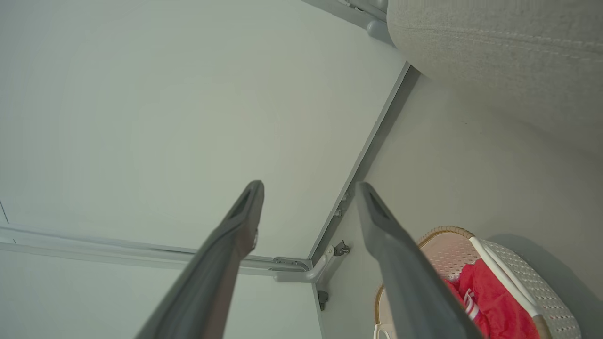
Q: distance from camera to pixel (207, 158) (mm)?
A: 767
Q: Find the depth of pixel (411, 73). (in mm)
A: 748
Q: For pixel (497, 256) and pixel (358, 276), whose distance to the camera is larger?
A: pixel (358, 276)
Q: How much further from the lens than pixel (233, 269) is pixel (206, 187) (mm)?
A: 745
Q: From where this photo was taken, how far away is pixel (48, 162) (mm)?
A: 677
